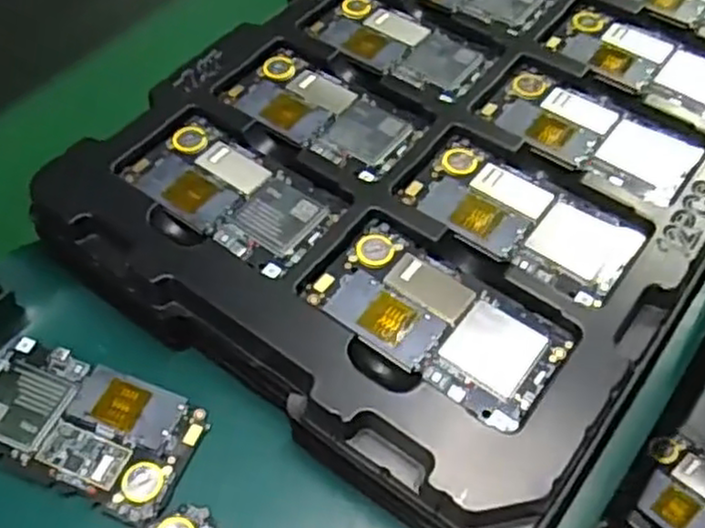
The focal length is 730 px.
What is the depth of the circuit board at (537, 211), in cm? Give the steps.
Opposite edges: (430, 160), (621, 276)
Actual span ≈ 12.4 cm
Apparent span = √((621 − 430)² + (276 − 160)²) = 223 px
Depth = focal length × actual span / apparent span = 730 × 12.4 / 223 = 40.6 cm
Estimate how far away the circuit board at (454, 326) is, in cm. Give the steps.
Opposite edges: (333, 259), (542, 390)
Actual span ≈ 12.5 cm
Apparent span = √((542 − 333)² + (390 − 259)²) = 247 px
Depth = focal length × actual span / apparent span = 730 × 12.5 / 247 = 36.9 cm
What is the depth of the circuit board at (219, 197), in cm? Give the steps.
Opposite edges: (132, 158), (301, 259)
Actual span ≈ 11.3 cm
Apparent span = √((301 − 132)² + (259 − 158)²) = 197 px
Depth = focal length × actual span / apparent span = 730 × 11.3 / 197 = 41.9 cm
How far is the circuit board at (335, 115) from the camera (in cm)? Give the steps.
Opposite edges: (251, 73), (402, 156)
Actual span ≈ 10.8 cm
Apparent span = √((402 − 251)² + (156 − 73)²) = 172 px
Depth = focal length × actual span / apparent span = 730 × 10.8 / 172 = 45.8 cm
